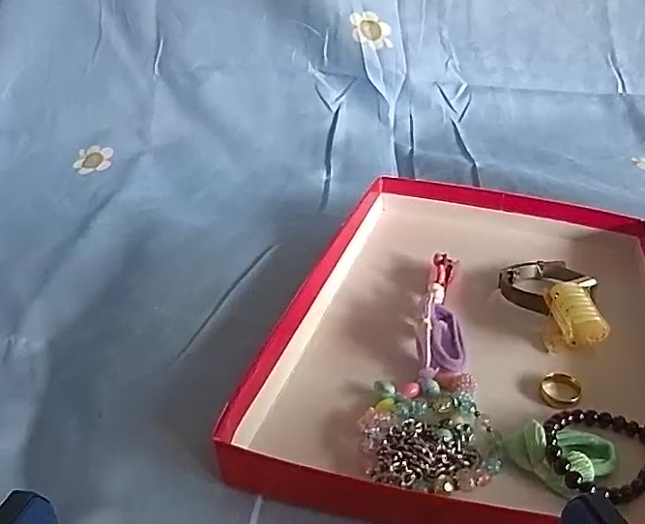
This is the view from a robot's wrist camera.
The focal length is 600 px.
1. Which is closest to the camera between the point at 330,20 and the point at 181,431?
The point at 181,431 is nearer.
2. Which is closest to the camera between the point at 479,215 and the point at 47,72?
The point at 479,215 is nearer.
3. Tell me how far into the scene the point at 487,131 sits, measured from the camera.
That's 58.7cm.
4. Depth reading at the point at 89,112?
Roughly 63.3cm from the viewpoint.
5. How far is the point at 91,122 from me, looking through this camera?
63.2cm from the camera.
